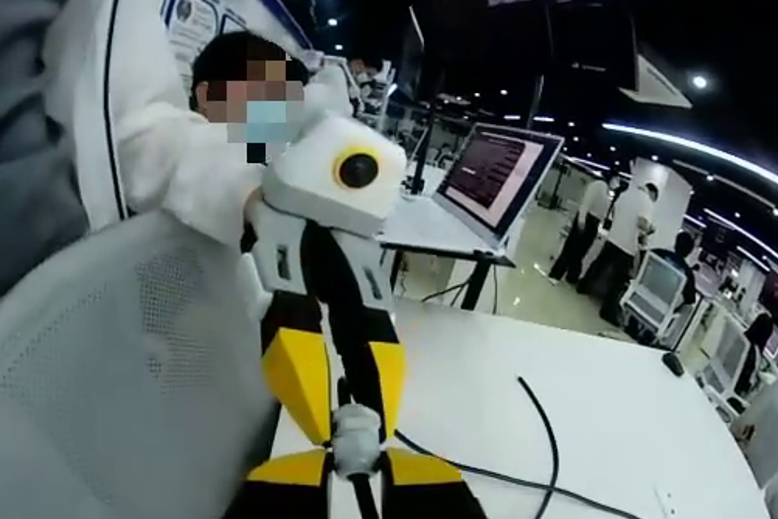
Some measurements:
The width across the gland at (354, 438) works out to 2cm.
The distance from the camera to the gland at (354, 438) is 12cm.
